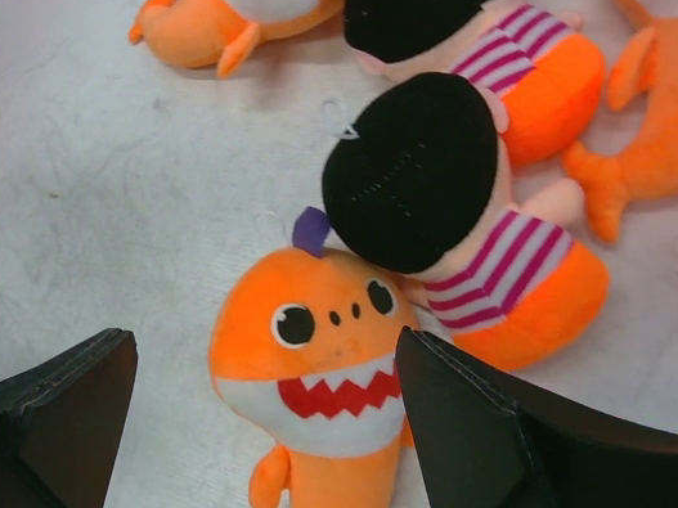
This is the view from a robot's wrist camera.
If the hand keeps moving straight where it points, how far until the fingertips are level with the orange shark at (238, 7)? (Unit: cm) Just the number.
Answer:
29.1
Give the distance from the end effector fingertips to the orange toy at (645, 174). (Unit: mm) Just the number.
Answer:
261
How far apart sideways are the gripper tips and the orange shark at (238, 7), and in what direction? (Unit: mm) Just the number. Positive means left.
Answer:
+17
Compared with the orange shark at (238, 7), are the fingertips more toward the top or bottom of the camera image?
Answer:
bottom
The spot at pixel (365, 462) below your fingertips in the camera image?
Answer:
yes
